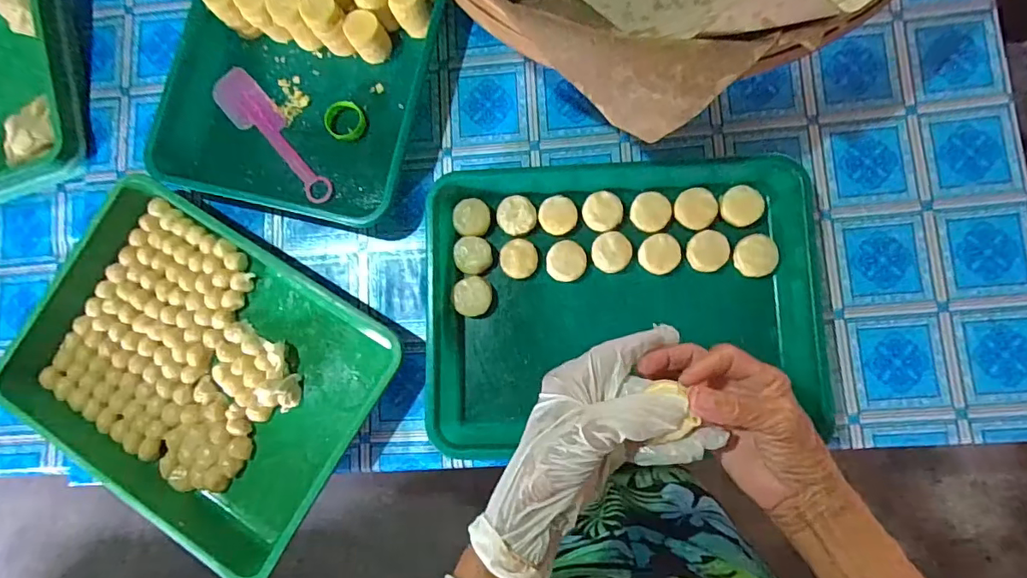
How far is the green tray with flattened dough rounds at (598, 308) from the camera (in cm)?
50.7
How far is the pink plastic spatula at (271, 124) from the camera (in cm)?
57.7
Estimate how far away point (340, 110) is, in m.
0.559
